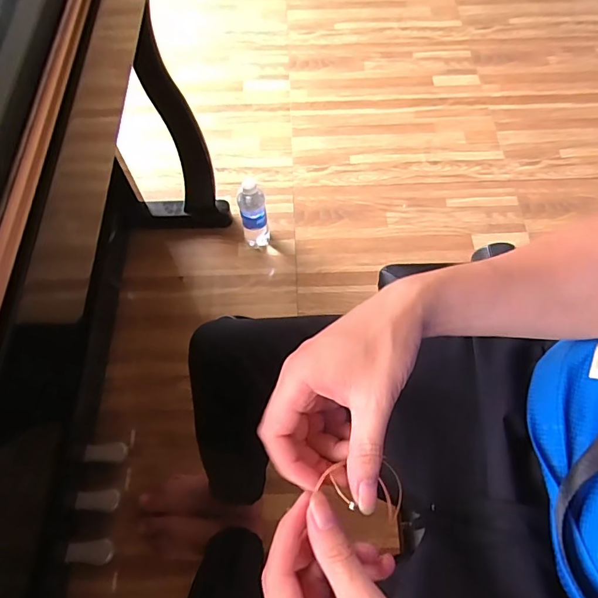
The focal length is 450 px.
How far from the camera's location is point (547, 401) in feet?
1.160

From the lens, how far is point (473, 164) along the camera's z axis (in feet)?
4.175

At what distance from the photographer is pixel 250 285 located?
3.678ft

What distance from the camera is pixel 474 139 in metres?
1.316

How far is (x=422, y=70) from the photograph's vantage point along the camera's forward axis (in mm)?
1422

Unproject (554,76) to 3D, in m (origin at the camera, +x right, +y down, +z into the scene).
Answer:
(0.796, -0.694, 1.418)

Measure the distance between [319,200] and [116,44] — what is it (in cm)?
91.0

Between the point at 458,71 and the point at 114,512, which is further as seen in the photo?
the point at 458,71

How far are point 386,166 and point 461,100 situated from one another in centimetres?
34.7

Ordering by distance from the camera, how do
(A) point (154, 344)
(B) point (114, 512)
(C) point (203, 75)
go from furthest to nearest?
(C) point (203, 75) → (A) point (154, 344) → (B) point (114, 512)

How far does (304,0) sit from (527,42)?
2.493ft

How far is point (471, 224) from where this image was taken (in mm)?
1199

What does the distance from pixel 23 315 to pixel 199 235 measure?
463 millimetres

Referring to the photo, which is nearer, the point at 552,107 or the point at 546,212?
the point at 546,212

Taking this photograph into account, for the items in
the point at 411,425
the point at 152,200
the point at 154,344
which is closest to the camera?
the point at 411,425

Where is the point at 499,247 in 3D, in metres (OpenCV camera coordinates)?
(0.275, -0.071, 0.625)

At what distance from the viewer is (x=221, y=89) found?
4.699 ft

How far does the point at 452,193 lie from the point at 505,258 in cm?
97.7

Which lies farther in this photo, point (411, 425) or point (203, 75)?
point (203, 75)

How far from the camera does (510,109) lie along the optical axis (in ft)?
4.449

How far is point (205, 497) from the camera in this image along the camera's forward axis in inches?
33.15

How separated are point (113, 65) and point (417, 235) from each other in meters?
1.123

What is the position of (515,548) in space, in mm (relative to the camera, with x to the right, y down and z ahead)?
(141, 163, 297)
